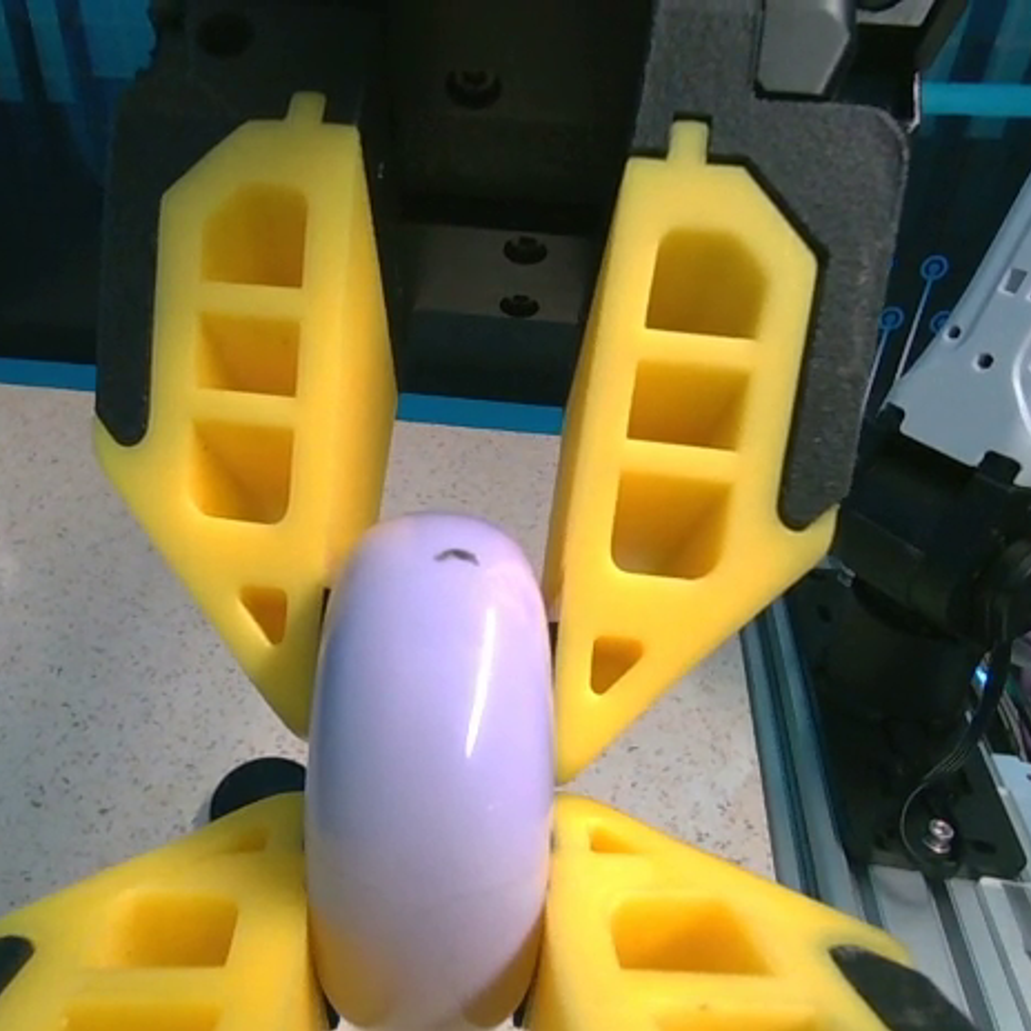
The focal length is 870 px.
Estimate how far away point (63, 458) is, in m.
0.640
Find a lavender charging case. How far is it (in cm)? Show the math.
Pixel: (436, 734)
Edge pixels: (303, 781), (554, 781)
Size in pixels = 554 - 303 = 251 px
Physical size ≈ 1.9 cm
Distance = focal length · physical size / size in pixels = 870 · 1.9 / 251 = 6.6 cm
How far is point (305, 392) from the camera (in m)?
0.086
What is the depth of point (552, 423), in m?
0.703
